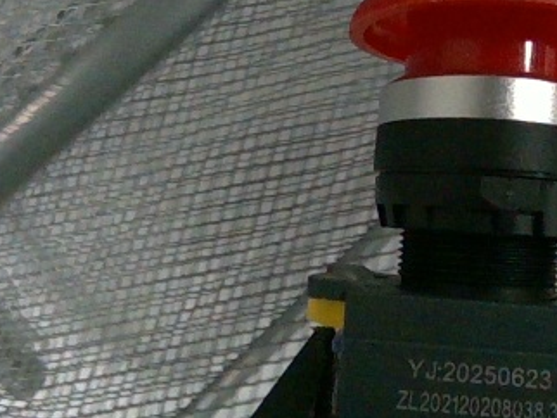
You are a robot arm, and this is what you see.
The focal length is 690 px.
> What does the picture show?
It shows a close view of a red-capped push-button switch with a dark body in front of a pale, grid-patterned mesh-like surface.
> How far off is the red-capped push-button switch at pixel 492,159 from whoever took this picture (m)? Just the number.
0.073
> How far into the scene is the surface at 358,291, counting from the camera (m)? Just the number.
0.077
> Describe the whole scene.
A push-button switch with a red cap, a silver ring and a dark body stands on the right, with a small yellow part on its side and pale printed text on its lower body. Behind it is a whitish, mesh-like surface with a criss-cross grid pattern. Blurry grey bar-like shapes run diagonally across the background.
> Estimate depth: the surface at 495,341. I need it in m. Just the number.
0.071
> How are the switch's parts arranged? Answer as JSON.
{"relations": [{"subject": "red cap", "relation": "on", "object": "silver ring"}, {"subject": "silver ring", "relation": "on", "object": "black collar"}, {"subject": "printed text", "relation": "on", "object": "dark lower body"}, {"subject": "yellow part", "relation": "next to", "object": "dark lower body"}]}
